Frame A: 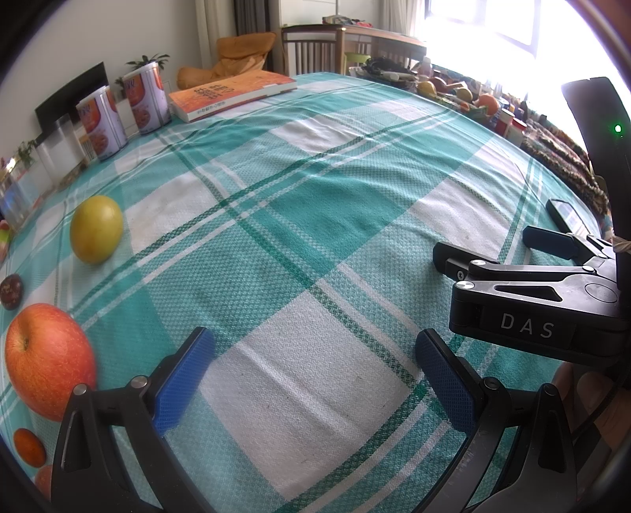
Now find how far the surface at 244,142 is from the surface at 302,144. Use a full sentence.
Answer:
Measured in 3D, the distance from the surface at 302,144 to the surface at 244,142 is 6.4 cm.
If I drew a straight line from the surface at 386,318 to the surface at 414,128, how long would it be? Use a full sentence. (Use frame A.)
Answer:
A straight line from the surface at 386,318 to the surface at 414,128 would be 26.6 cm long.
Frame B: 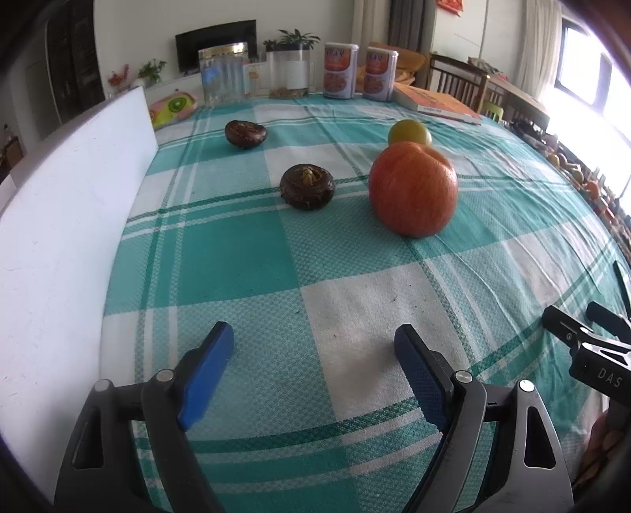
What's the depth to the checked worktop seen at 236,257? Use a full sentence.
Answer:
Measured from the camera, the checked worktop seen at 236,257 is 14.9 cm away.
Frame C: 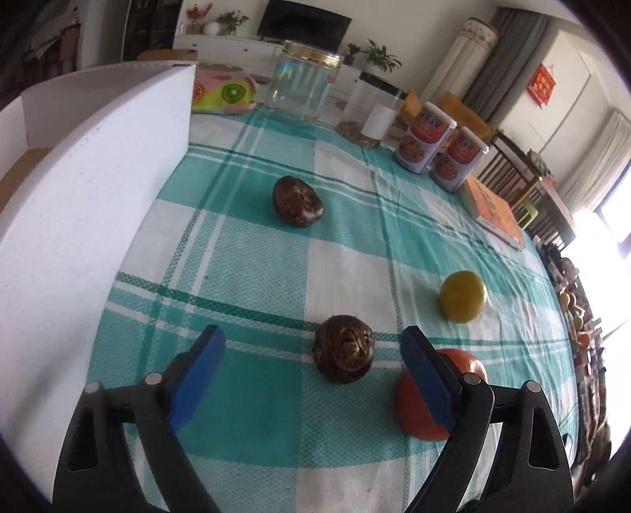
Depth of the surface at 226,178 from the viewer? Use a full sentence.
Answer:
Measured from the camera, the surface at 226,178 is 21.4 cm away.
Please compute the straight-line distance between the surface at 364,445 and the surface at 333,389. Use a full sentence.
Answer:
The surface at 333,389 lies at a distance from the surface at 364,445 of about 4.6 cm.
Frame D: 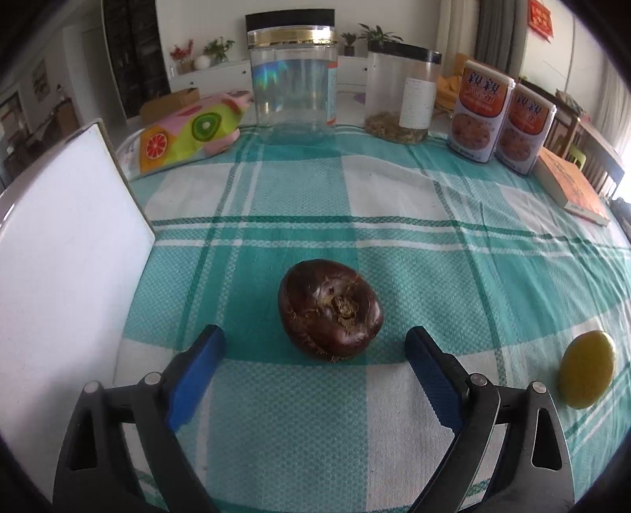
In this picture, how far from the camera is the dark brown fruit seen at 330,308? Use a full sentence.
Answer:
Measured from the camera, the dark brown fruit seen at 330,308 is 9.6 cm away.
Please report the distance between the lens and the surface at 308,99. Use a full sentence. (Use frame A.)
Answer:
The surface at 308,99 has a depth from the camera of 31.7 cm.
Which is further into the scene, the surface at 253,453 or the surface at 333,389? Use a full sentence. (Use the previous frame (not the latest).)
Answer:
Between the surface at 253,453 and the surface at 333,389, the one lying at greater depth is the surface at 333,389.
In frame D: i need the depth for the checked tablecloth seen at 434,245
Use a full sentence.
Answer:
Seen from the camera, the checked tablecloth seen at 434,245 lies at a depth of 14.8 cm.
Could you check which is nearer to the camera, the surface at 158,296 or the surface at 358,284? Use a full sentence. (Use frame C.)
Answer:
Of the surface at 158,296 and the surface at 358,284, the one in front from the camera's view is the surface at 158,296.
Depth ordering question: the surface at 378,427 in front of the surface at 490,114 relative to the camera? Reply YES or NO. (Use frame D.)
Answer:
YES
